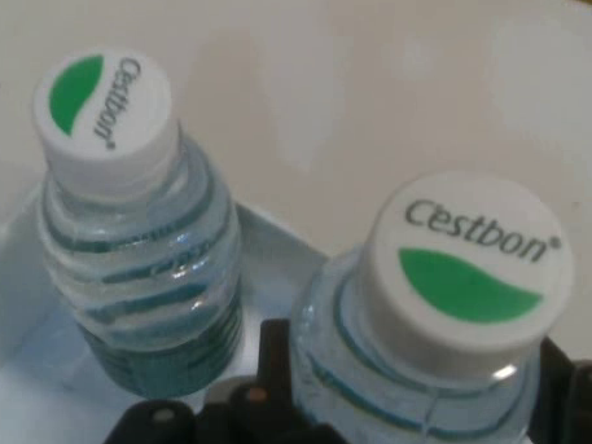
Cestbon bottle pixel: (443,326)
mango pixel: Not in this picture
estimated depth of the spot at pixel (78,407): 33 cm
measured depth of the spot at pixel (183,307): 23 cm
